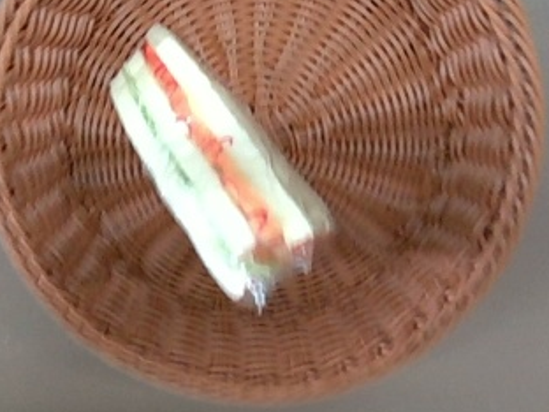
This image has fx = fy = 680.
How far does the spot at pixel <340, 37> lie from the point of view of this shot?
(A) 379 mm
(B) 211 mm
A

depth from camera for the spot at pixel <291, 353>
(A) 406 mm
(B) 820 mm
A

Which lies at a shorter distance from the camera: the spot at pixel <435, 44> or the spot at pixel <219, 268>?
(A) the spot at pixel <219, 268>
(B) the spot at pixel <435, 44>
A

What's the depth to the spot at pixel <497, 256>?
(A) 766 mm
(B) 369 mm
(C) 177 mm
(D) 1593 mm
B

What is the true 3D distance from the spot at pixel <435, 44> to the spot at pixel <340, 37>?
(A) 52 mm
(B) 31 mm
A

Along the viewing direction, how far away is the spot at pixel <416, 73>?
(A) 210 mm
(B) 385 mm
B

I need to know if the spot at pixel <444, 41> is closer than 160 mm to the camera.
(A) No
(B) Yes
A

